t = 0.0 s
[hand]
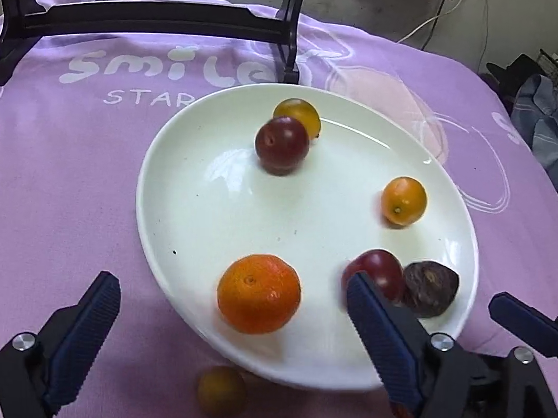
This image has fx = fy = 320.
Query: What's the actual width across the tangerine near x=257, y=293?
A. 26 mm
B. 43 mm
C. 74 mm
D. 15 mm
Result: B. 43 mm
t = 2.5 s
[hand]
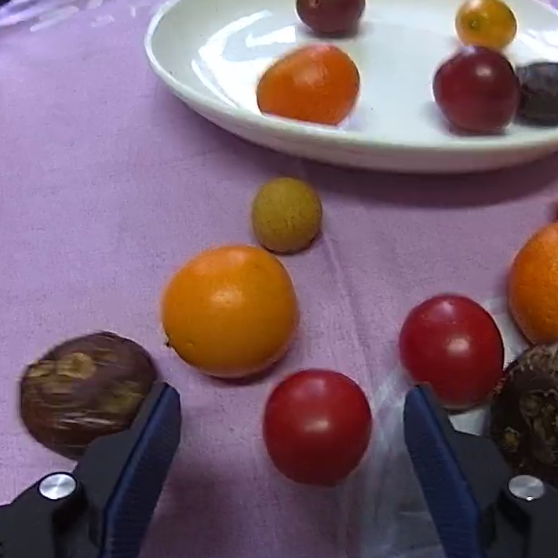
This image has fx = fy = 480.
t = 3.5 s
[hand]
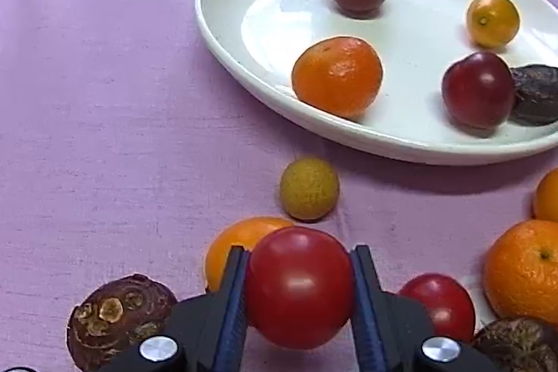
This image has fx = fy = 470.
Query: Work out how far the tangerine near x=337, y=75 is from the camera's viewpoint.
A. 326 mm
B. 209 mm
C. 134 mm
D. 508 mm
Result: B. 209 mm
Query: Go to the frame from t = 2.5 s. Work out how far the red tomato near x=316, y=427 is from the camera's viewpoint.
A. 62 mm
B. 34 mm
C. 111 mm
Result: C. 111 mm
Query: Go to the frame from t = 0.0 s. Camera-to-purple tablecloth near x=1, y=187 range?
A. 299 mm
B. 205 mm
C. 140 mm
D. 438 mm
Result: B. 205 mm
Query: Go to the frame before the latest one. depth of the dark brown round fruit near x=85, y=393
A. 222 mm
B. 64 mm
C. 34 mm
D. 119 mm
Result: D. 119 mm
